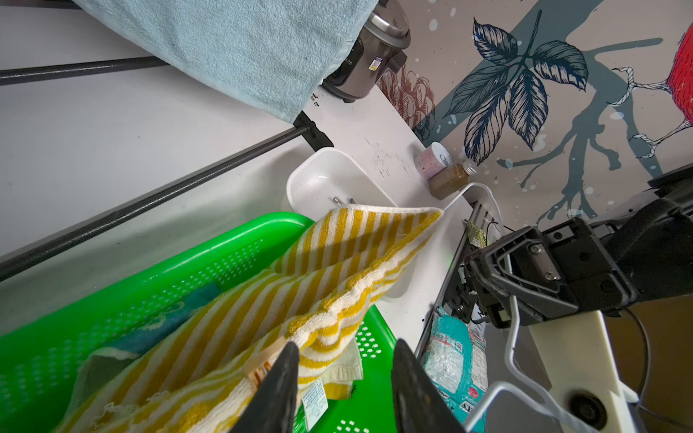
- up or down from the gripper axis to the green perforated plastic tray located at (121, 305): Down.
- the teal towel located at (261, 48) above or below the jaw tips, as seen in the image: Above.
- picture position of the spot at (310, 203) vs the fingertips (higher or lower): Higher.
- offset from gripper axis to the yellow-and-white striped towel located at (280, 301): 5.7 centimeters left and 7.5 centimeters down.
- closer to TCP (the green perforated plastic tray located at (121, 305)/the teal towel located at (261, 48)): The green perforated plastic tray.
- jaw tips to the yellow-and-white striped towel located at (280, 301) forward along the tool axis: 9.6 centimeters.
